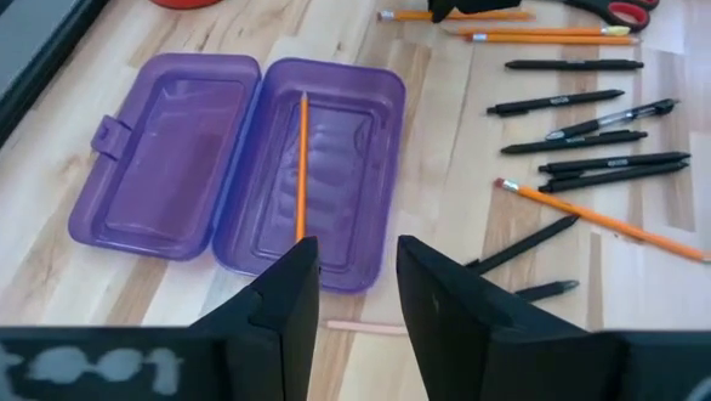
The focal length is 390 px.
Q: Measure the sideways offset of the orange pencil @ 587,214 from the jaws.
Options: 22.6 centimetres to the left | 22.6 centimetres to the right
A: 22.6 centimetres to the right
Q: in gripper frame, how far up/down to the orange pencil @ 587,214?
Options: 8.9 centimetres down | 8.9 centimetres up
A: 8.9 centimetres down
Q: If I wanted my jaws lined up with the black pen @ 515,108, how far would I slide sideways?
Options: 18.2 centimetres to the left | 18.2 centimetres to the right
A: 18.2 centimetres to the right
